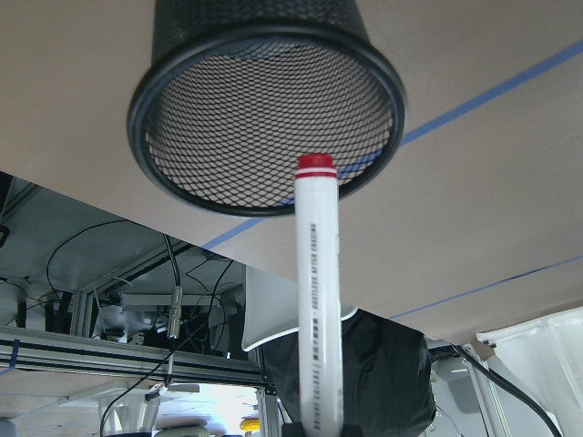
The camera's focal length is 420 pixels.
Does the spot at (276, 35) sit beyond the 6 cm mark from the camera? (Y/N) Answer: Y
what's the real distance the spot at (460, 68) to the spot at (219, 374) Answer: roughly 106.7 cm
Am I right that the spot at (356, 110) is closer to the camera than the spot at (234, 22), or not? (Y/N) Answer: N
At what distance from the camera does the spot at (407, 21) appear? Answer: About 22.5 cm from the camera.
Hey, which is nearer the camera, the spot at (460, 68) or the spot at (219, 374)? Answer: Closer: the spot at (460, 68)
How far does the spot at (252, 259) lie from the point of view of this shot? Answer: Roughly 45.0 cm.
what is distance between the spot at (252, 259) and the spot at (234, 22) Answer: 35.4 cm or so.
